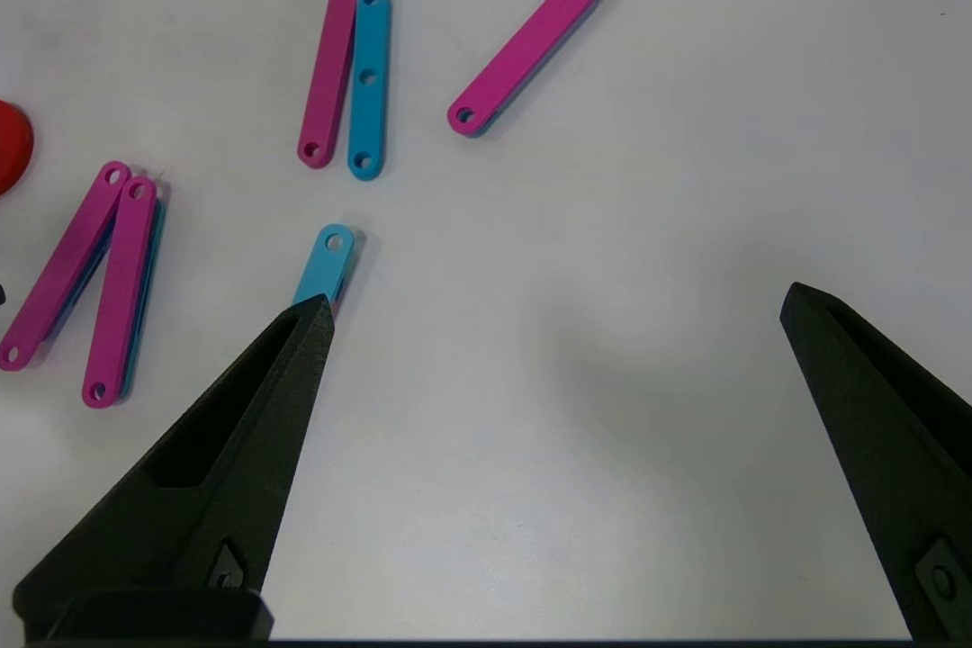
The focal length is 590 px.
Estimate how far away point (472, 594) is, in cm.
26.6
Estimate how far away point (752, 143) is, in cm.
29.2
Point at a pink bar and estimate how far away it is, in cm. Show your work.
Position in the image: (78, 244)
Endpoints: (5, 370), (125, 164)
Size in the image = sqrt((125 - 5)^2 + (370 - 164)^2) = 238 px
Actual size: about 12.9 cm
Depth = focal length * actual size / size in the image = 590 * 12.9 / 238 = 32.0 cm
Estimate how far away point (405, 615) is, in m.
0.268
